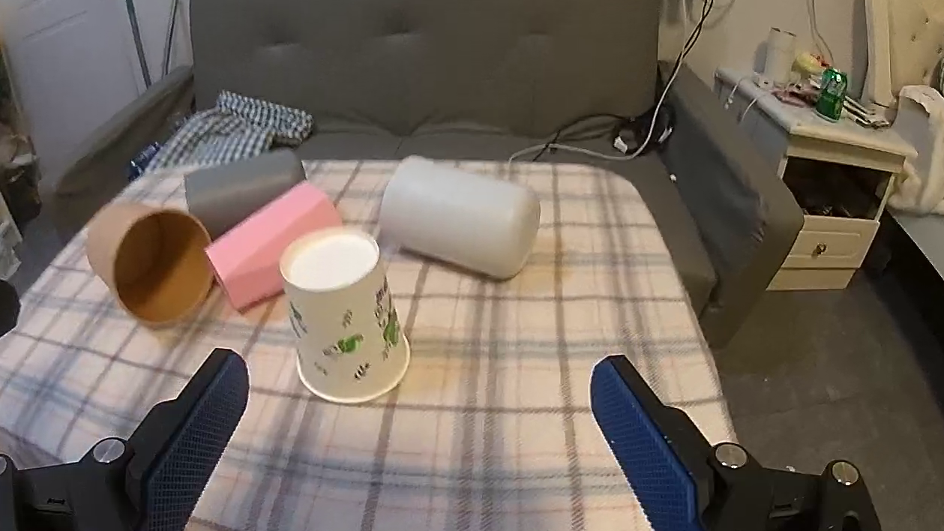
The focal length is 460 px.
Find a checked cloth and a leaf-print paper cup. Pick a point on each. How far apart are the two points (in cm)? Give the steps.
Checked cloth: at (473, 493), depth: about 20.2 cm
Leaf-print paper cup: at (352, 348), depth: about 23.5 cm
Difference in the image plane: about 9.3 cm
Depth difference = 23.5 - 20.2 = 3.3 cm
Straight-line distance = sqrt(difference in the image plane^2 + depth difference^2) = sqrt(9.3^2 + 3.3^2) = 9.9 cm
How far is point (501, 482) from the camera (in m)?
0.206
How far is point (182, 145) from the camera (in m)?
0.909
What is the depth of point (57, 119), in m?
1.396
